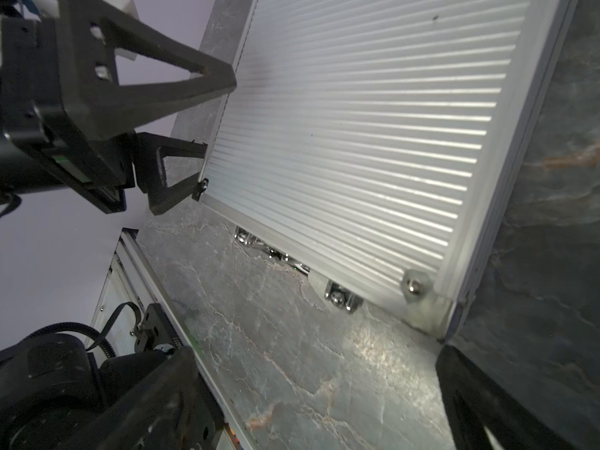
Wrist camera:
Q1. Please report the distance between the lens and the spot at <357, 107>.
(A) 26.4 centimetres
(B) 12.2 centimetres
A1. B

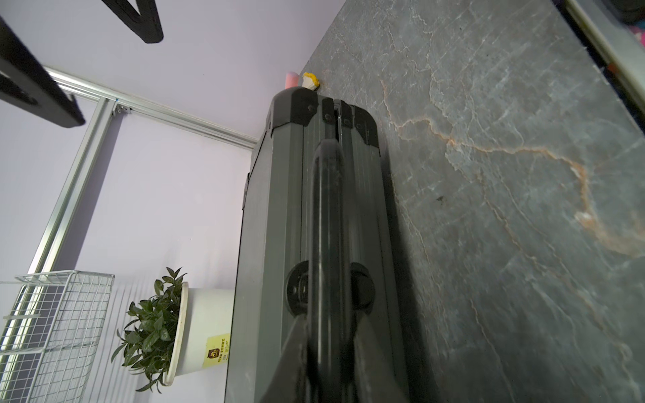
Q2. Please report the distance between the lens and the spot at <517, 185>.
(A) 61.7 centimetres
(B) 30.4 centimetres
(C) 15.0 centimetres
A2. C

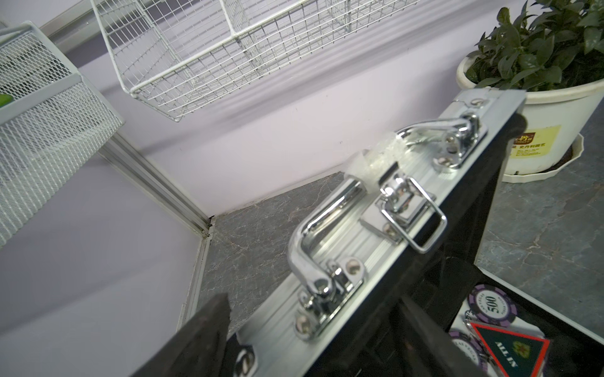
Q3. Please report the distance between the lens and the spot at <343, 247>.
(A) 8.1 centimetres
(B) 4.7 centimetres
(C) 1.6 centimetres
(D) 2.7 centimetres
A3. A

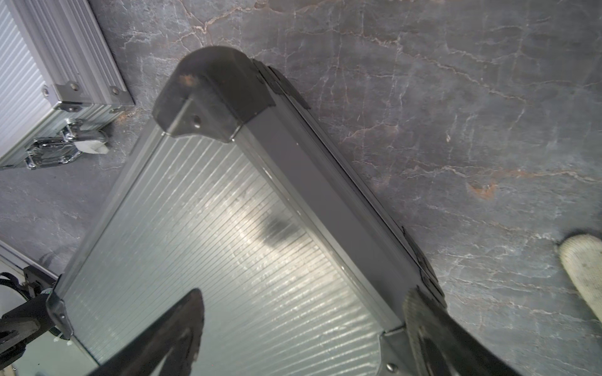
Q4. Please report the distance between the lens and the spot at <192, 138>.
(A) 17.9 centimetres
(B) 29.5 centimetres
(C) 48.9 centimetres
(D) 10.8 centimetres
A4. D

